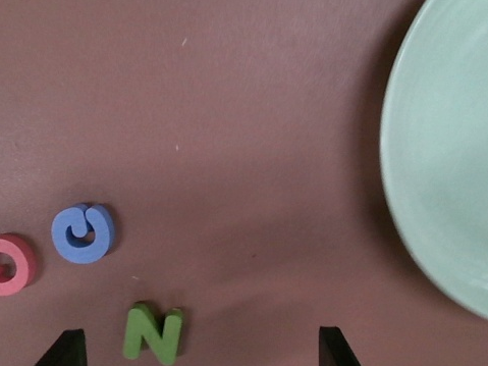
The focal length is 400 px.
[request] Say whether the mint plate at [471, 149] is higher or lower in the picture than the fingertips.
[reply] higher
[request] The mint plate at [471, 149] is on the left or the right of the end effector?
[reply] right
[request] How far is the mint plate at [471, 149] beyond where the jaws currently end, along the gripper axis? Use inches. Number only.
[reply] 1.7
